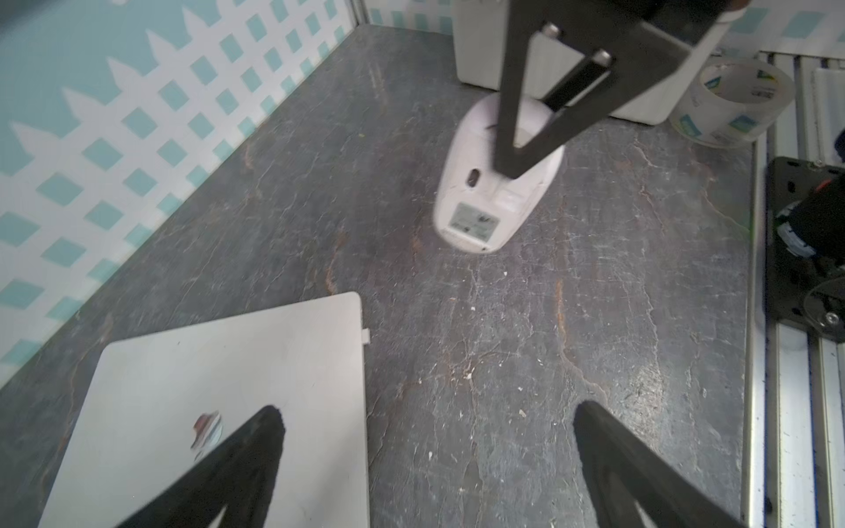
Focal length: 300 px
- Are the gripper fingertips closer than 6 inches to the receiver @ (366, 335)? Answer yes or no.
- No
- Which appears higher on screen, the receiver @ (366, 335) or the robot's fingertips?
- The receiver @ (366, 335)
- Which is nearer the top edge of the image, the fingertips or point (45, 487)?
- The fingertips
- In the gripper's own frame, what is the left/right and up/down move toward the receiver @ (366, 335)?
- 2.5 inches to the left / 4.8 inches down
